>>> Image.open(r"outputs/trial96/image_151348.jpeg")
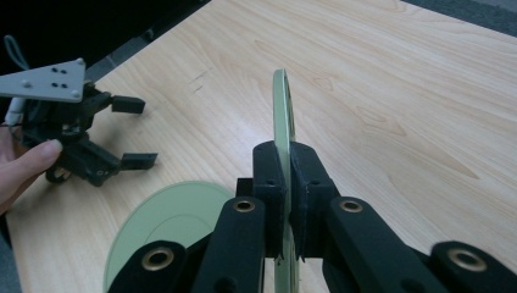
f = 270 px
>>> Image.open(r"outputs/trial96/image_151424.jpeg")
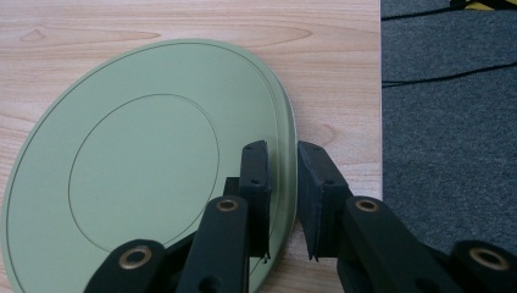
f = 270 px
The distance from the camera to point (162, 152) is 13.6 cm.
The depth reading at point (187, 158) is 13.3 cm.
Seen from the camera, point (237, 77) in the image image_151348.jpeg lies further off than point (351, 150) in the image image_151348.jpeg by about 9.2 cm.
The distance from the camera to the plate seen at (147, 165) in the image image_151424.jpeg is 13.1 cm.
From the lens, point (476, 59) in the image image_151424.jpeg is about 79.2 cm away.
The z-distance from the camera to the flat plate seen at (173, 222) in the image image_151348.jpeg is 27.3 cm.
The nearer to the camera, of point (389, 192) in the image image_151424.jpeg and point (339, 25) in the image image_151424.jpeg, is point (339, 25) in the image image_151424.jpeg.
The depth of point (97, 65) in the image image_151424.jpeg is 17.4 cm.
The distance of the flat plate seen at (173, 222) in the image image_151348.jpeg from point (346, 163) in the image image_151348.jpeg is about 19.0 cm.
